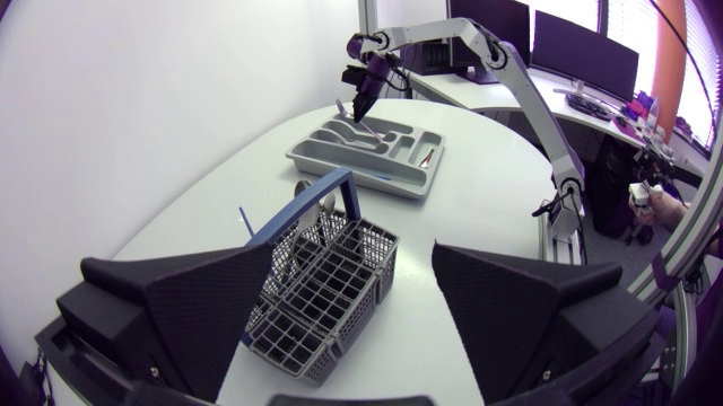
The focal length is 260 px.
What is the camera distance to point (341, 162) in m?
0.673

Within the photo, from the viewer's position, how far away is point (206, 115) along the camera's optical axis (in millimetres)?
663

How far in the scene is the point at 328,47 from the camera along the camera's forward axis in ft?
3.489

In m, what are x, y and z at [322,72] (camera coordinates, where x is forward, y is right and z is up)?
(1.090, -0.129, 0.510)

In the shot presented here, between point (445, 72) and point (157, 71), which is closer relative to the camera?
point (157, 71)

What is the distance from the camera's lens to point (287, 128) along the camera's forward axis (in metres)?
0.894

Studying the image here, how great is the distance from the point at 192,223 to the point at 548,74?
2.583 m

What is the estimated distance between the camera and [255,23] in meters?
0.698

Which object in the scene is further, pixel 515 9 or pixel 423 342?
pixel 515 9

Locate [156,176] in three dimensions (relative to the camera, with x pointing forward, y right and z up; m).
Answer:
(0.559, -0.536, 0.021)

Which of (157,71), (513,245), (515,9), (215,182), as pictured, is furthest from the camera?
(515,9)

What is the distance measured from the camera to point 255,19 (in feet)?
2.270

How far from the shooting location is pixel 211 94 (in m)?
0.657

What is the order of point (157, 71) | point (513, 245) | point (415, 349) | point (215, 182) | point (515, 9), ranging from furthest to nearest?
point (515, 9), point (215, 182), point (157, 71), point (513, 245), point (415, 349)

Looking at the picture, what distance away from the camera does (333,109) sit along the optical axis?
3.268 ft

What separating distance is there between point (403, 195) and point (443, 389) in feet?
1.297

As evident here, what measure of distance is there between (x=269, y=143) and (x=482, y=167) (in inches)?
25.87

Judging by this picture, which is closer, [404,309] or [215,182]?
[404,309]

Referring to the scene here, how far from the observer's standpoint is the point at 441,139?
0.698 meters

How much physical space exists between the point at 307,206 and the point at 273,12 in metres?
0.841

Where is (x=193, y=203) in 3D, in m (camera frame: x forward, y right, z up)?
(0.596, -0.423, -0.053)

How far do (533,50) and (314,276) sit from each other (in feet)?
5.984

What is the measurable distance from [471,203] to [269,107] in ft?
2.454
